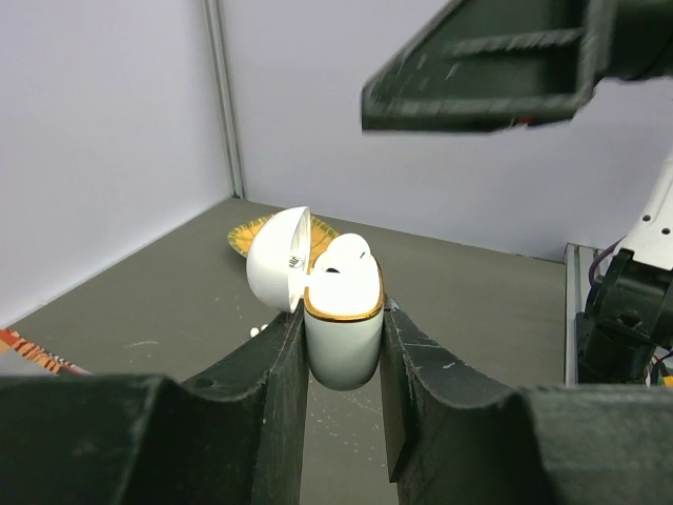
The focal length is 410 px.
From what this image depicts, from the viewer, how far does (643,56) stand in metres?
0.182

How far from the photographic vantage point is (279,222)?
0.415ft

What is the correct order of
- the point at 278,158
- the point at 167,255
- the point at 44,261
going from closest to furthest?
the point at 44,261, the point at 167,255, the point at 278,158

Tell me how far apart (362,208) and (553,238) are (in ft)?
1.230

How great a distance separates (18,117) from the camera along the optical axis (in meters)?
0.558

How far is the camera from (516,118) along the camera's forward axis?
6.08 inches

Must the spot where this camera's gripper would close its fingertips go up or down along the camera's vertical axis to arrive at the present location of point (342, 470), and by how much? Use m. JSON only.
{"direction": "down", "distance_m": 0.187}

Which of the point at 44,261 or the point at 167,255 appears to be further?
the point at 167,255

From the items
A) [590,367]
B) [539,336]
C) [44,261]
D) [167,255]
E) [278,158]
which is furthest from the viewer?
[278,158]

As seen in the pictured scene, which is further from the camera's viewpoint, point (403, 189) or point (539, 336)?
point (403, 189)

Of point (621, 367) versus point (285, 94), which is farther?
point (285, 94)

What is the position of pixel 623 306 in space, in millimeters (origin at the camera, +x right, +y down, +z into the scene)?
(277, 53, 401)

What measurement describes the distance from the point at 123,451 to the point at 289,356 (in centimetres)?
6.1

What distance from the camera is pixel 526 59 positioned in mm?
153

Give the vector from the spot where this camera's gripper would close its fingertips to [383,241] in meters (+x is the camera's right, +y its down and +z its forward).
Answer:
(0.076, -0.041, 0.617)

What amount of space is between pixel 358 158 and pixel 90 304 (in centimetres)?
53.6

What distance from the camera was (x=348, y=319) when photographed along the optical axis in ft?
0.348

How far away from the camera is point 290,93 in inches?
32.56

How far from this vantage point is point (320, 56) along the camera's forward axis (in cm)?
76.6

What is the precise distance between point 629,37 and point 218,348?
502 millimetres

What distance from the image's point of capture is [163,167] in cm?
79.7

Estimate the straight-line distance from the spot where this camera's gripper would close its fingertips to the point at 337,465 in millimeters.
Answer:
305

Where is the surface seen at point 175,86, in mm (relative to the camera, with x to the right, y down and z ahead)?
(-320, -319, 782)

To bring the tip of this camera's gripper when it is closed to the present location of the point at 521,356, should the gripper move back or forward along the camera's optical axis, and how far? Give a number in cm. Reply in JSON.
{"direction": "forward", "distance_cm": 36.3}

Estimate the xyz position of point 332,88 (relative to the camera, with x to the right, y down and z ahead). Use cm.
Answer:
(-1.7, -31.5, 78.5)

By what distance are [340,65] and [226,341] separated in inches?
21.00

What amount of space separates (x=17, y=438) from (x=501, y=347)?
555 millimetres
